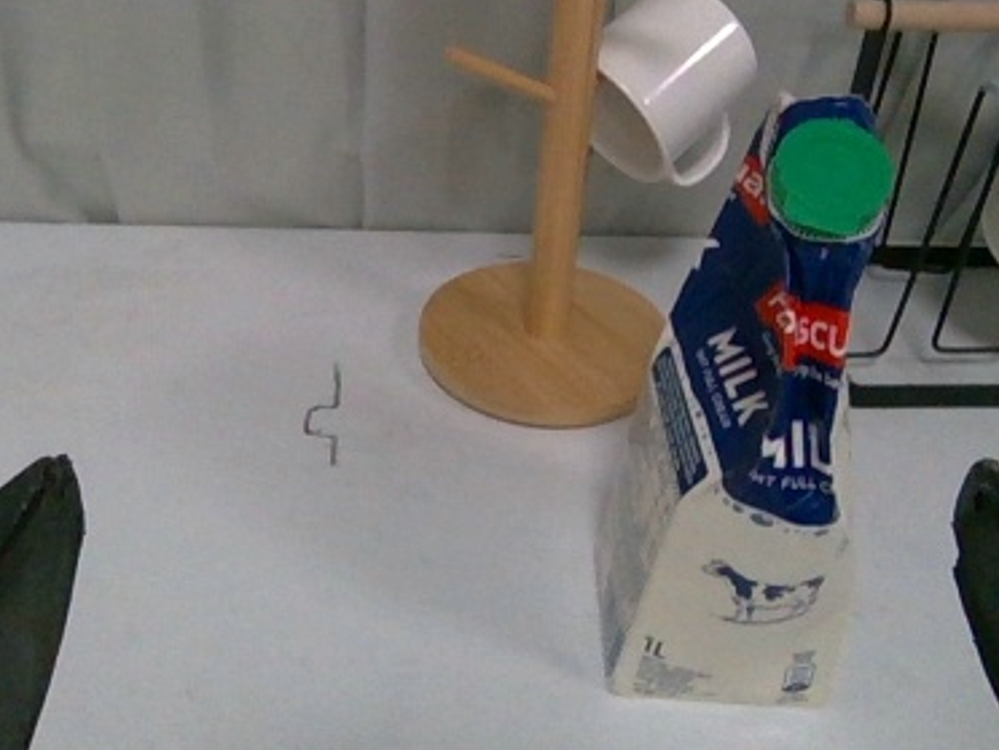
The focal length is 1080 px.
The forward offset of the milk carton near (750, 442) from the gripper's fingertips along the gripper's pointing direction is 0.157 meters.
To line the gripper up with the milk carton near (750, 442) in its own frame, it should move 0.090 meters to the right and 0.131 meters down.
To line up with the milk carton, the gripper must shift right.
